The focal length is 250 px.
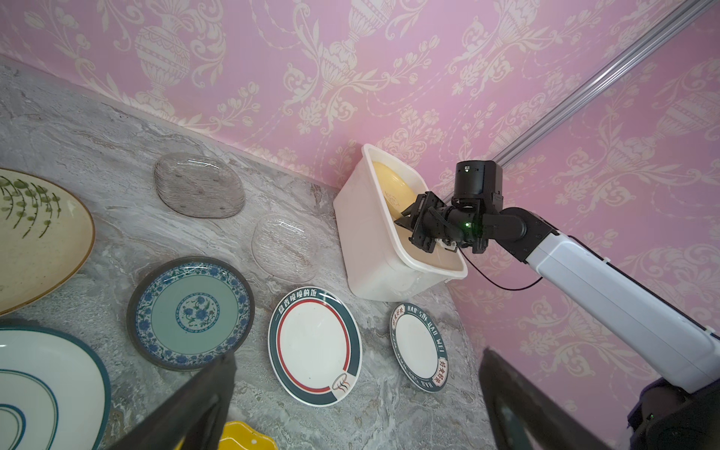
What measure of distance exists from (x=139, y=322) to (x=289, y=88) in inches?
18.36

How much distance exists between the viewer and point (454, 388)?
0.592m

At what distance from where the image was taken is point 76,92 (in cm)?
43.5

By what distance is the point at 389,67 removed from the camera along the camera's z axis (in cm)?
55.7

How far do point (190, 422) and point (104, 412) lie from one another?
29.5 centimetres

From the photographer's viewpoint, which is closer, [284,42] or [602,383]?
[284,42]

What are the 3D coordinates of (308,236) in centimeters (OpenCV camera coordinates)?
(-11.2, 3.5, 58.1)

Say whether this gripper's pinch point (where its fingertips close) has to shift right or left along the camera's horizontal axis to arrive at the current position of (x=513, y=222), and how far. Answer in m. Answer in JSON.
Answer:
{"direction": "right", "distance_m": 0.222}

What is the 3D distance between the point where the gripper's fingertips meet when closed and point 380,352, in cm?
47.8

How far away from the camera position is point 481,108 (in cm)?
68.8

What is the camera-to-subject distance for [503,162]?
0.825 metres

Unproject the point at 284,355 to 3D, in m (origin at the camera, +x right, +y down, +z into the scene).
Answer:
(-0.113, 0.196, 0.394)

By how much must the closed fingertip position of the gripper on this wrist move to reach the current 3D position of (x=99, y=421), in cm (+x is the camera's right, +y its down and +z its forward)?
(-24.8, 13.1, 15.0)

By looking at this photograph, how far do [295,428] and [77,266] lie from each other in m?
0.328

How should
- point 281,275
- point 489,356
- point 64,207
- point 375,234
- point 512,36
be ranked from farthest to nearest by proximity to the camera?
point 512,36, point 375,234, point 281,275, point 64,207, point 489,356

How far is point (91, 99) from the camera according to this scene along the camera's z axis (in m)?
0.445

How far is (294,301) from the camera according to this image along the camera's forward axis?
0.454 metres

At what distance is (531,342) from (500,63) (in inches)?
26.54

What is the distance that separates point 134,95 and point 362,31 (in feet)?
1.509

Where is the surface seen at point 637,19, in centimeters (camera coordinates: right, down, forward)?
(65.6, -43.9, 58.9)

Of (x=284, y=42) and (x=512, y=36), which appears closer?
(x=284, y=42)

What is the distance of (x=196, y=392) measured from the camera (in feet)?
0.242

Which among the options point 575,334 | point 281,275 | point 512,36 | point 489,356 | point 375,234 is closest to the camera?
point 489,356

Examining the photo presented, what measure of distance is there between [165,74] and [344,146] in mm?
394

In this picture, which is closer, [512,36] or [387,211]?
[387,211]

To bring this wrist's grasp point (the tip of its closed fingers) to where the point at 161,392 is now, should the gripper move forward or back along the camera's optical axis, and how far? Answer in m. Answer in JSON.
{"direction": "forward", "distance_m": 0.200}

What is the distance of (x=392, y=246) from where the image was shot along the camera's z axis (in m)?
0.468
